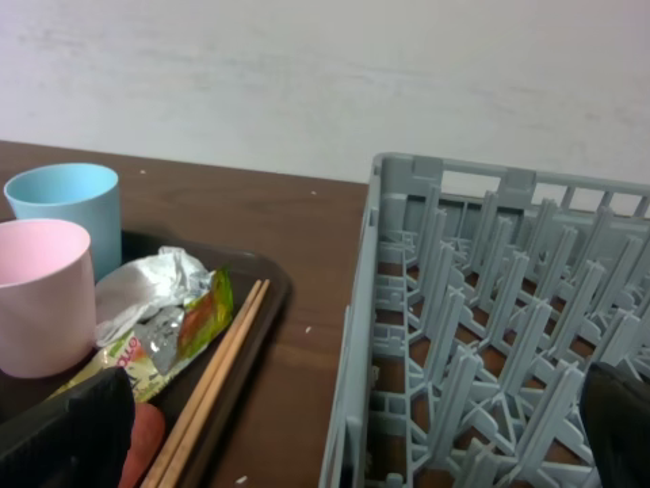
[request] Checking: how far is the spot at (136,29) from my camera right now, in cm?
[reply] 55.0 cm, roughly.
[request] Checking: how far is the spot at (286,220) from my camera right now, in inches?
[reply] Around 19.9 in.
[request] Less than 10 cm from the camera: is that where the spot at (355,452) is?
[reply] no
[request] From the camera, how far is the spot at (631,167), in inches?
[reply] Roughly 21.7 in from the viewpoint.
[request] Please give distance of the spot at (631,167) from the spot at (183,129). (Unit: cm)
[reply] Straight line: 60.4 cm.
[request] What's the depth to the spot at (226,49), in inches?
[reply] Somewhere near 21.5 in.
